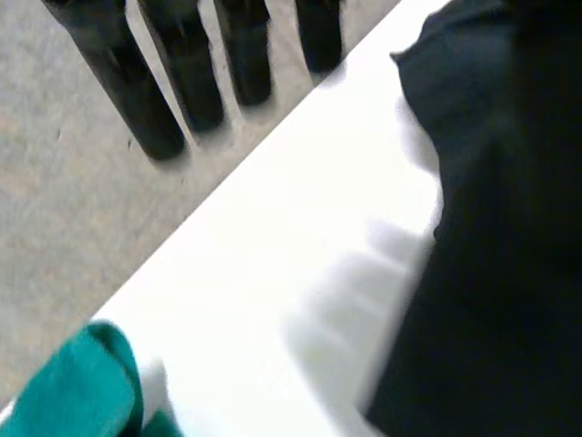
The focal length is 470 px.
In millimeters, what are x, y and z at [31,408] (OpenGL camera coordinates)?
(-138, -102, -258)

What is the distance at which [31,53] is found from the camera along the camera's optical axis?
43.4 cm

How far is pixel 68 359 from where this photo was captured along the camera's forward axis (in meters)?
0.260

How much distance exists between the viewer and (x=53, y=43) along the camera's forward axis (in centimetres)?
43.8

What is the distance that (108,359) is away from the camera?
0.251m

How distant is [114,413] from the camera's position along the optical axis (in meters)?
0.238

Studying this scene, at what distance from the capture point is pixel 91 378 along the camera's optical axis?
254mm

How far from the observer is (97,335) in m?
0.269

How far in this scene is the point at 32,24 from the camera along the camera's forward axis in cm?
42.9

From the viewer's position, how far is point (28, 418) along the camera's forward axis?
257 millimetres
